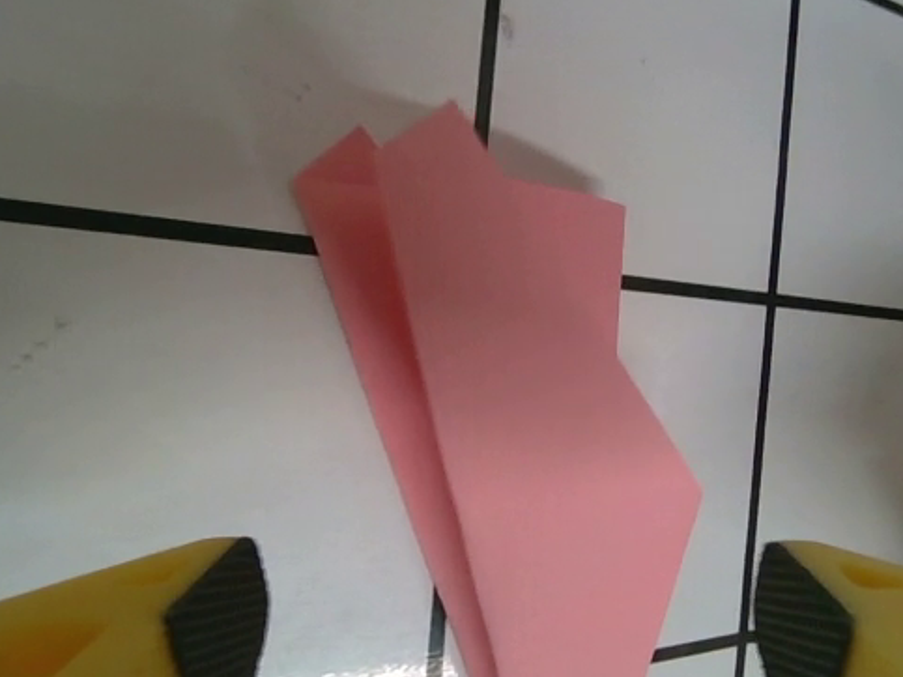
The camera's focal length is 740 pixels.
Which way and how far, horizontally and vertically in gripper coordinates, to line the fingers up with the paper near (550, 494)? You'd move 0.9 cm right and 3.6 cm down.
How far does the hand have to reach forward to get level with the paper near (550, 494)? 5.6 cm along the approach axis.
